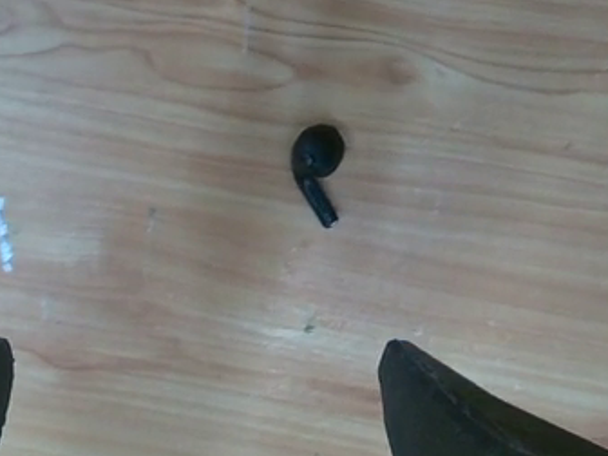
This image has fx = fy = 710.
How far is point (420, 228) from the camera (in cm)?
22.9
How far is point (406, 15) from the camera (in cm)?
20.5
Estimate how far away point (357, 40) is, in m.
0.208
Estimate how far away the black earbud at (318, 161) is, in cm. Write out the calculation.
Physical size ≈ 2.9 cm
Edges: (318, 125), (318, 216)
Size in the image = 216 - 125 = 91 px
Distance from the camera = focal length × physical size / size in the image = 710 × 2.9 / 91 = 22.6 cm
